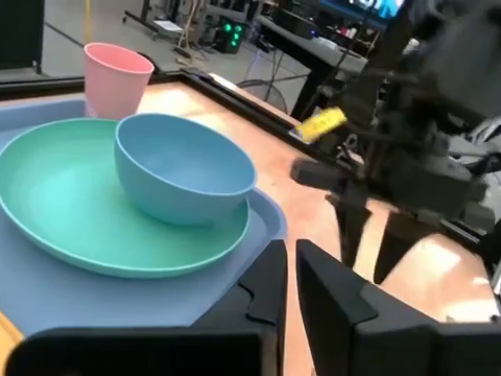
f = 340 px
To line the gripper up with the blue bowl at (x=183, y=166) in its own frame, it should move 10 centimetres left and 6 centimetres down.
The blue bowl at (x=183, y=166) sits 31 centimetres from the gripper's fingertips.
